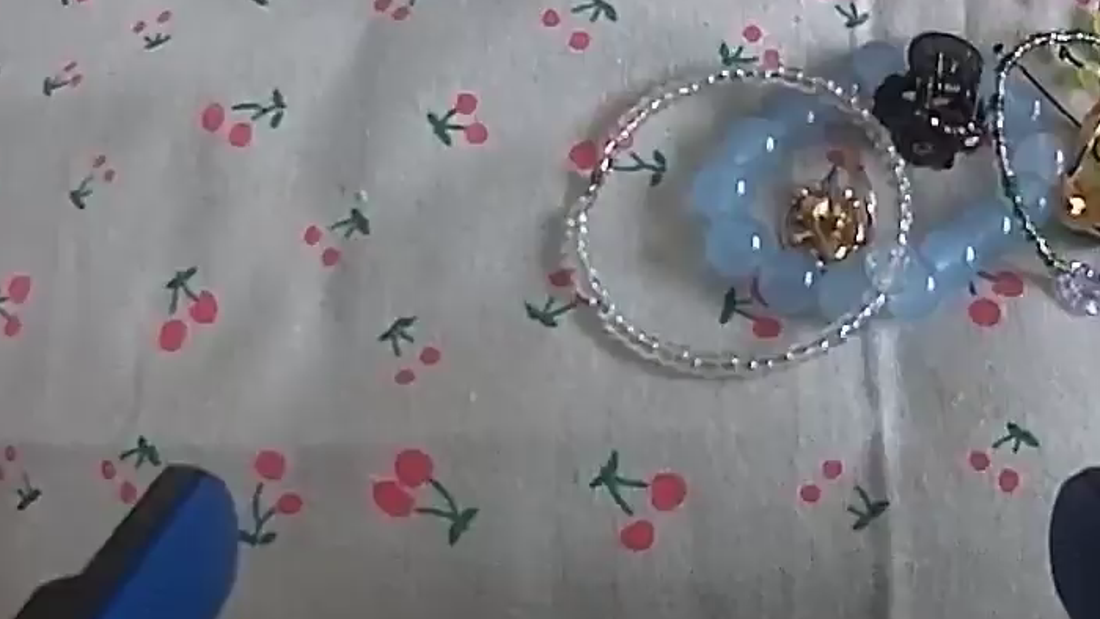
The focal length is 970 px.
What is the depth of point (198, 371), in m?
0.170
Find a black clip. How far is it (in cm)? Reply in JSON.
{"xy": [924, 115], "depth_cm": 17.7}
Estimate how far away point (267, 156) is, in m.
0.188
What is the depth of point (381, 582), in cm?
15.0
